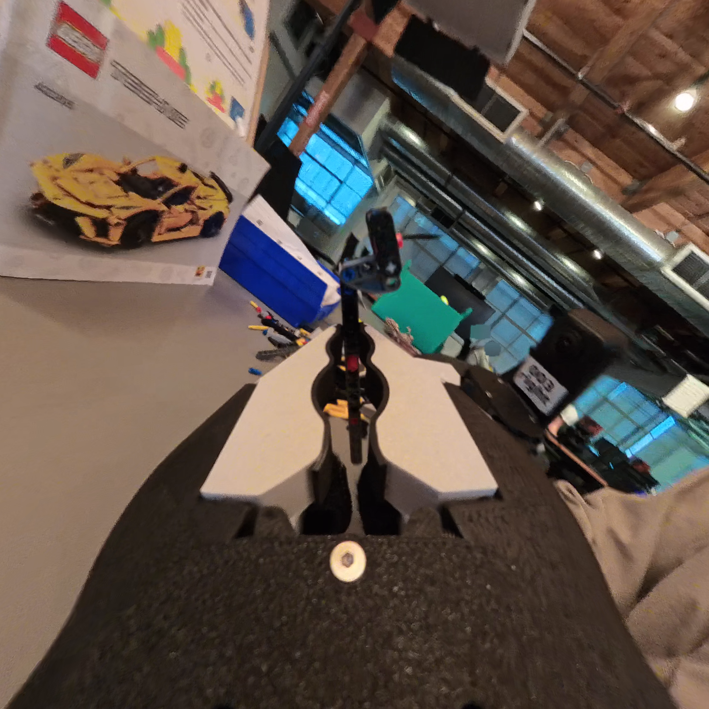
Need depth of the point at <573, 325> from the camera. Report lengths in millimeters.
approx. 205 millimeters
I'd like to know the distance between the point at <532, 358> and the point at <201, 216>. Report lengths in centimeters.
approx. 38.8 centimeters
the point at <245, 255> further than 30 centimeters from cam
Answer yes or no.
yes
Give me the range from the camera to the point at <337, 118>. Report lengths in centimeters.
approx. 486.8 centimeters
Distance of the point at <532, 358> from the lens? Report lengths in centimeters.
approx. 23.8 centimeters
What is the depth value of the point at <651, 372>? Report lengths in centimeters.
approx. 499.9 centimeters
